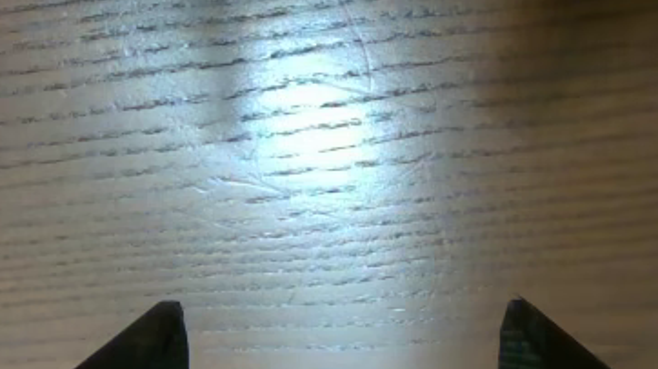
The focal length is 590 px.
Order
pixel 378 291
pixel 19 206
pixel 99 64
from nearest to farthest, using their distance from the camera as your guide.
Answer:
pixel 99 64
pixel 19 206
pixel 378 291

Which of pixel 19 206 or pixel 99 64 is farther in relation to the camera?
pixel 19 206

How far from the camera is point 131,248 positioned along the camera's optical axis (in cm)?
13.2

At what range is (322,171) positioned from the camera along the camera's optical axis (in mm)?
118

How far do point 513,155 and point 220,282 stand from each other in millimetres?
72

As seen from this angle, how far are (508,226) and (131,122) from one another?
3.17 inches

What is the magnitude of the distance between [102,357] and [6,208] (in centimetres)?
6.4

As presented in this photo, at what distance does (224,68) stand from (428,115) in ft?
0.124

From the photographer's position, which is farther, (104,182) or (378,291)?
(378,291)

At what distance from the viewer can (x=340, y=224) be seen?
12.8 centimetres

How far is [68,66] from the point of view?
3.97 inches

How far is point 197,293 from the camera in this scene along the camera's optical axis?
0.143 meters

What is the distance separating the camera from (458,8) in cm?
9.4

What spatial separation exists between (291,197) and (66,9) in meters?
0.054

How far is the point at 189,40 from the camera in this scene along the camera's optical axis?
0.321 feet

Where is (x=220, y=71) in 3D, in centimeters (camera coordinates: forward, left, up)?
(10.2, 1.9, 2.0)

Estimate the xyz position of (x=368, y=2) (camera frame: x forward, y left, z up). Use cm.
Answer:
(9.3, -0.6, 2.9)

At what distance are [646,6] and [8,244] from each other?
13.5cm

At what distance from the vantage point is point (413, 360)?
164 millimetres

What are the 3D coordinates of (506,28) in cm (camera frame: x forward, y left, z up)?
(9.6, -3.0, 2.6)

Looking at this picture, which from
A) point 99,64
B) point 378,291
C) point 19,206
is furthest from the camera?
point 378,291

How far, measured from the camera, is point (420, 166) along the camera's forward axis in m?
0.117
